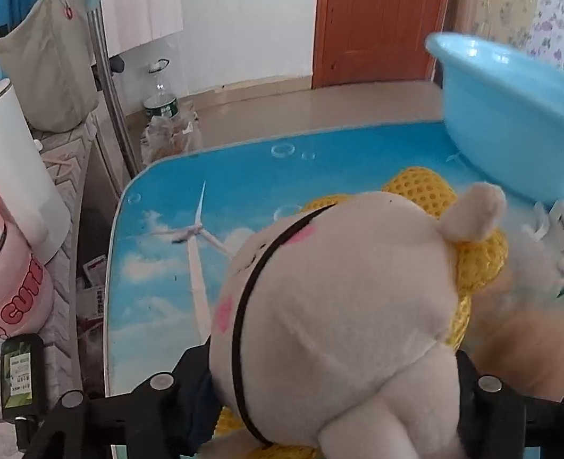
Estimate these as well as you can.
The camera's distance to the point at column 286, row 95 comes out to 1.61 m.
Seen from the camera, the point at column 390, row 38 lies at a depth of 1.58 m.
Along the camera's viewing axis, the point at column 274, row 63 is 1.50 m out.
The distance of the point at column 402, row 444 from the point at column 159, row 82 is about 1.56 m.
